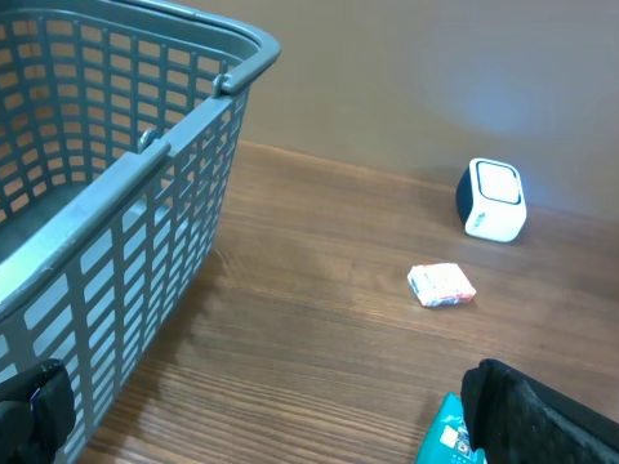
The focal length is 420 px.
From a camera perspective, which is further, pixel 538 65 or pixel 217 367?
pixel 538 65

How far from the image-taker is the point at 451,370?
0.498 m

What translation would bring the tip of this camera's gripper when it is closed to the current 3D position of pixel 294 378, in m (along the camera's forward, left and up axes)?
(0.347, 0.008, -0.121)

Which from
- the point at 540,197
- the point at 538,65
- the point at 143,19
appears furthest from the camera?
the point at 540,197

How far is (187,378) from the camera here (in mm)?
412

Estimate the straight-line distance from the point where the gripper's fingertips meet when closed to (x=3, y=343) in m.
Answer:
0.138

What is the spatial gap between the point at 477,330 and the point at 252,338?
0.294 meters

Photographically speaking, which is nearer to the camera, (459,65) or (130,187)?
(130,187)

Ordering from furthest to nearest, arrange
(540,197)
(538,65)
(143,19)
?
(540,197)
(538,65)
(143,19)

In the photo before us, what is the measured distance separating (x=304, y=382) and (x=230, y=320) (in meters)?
0.110

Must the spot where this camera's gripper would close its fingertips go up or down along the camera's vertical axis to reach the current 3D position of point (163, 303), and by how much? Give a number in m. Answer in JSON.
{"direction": "down", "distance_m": 0.031}

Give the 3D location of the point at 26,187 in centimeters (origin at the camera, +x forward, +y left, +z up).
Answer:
(47.6, 34.2, 5.4)

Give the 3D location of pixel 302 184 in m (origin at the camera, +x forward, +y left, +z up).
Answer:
(0.725, 0.014, 0.081)

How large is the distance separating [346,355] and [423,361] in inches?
3.69

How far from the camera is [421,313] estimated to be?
0.555 meters

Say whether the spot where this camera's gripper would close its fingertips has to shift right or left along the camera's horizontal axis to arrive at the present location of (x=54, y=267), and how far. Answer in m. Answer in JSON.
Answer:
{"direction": "left", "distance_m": 0.083}

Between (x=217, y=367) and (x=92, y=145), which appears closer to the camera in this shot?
(x=217, y=367)

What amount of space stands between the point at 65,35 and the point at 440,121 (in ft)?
1.948

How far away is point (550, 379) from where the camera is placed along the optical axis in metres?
0.520

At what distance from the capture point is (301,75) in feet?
2.369

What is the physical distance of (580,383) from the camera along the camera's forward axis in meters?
0.526

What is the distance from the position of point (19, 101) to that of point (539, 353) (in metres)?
0.689

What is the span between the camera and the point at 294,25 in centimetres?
67.2

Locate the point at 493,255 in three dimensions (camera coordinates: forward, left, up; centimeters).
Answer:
(68.9, -29.0, -3.8)

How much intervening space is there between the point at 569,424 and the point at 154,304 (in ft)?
1.071

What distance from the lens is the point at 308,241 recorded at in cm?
61.7

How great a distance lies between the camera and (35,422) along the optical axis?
0.078 metres
